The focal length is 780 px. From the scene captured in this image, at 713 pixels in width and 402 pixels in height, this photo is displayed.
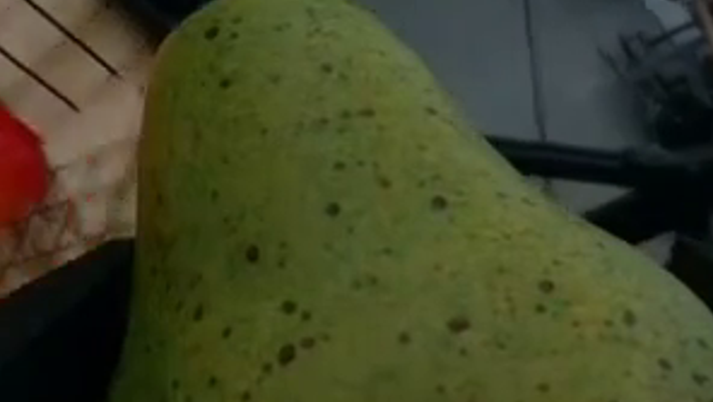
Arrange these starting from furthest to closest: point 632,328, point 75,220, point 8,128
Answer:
1. point 75,220
2. point 8,128
3. point 632,328

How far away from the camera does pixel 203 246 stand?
82 millimetres

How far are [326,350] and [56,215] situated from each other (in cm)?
36.0

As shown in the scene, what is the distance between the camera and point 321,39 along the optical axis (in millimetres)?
99

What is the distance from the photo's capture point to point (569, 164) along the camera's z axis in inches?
23.71

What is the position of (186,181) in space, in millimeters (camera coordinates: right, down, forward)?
(-20, -2, 89)

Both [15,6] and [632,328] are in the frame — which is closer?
[632,328]

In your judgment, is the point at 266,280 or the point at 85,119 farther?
the point at 85,119

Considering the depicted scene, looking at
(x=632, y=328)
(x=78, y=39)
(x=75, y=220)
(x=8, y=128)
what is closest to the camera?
(x=632, y=328)

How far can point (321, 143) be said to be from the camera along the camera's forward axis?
0.086 m

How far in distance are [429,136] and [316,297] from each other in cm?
2.7

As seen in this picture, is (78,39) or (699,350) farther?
(78,39)

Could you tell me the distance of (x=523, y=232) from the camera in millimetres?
79

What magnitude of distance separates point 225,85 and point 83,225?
0.349 meters

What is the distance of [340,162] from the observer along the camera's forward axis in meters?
0.084

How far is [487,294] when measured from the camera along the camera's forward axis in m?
0.072

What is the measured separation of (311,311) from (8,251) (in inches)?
13.15

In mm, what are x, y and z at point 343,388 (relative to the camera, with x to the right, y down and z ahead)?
(-1, 16, 68)

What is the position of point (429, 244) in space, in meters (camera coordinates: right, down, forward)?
(0.007, 0.004, 0.077)

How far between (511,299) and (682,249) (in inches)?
1.72

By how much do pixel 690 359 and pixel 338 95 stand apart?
4.7 centimetres

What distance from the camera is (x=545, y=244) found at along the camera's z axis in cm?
7.8

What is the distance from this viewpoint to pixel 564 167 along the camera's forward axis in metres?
0.602
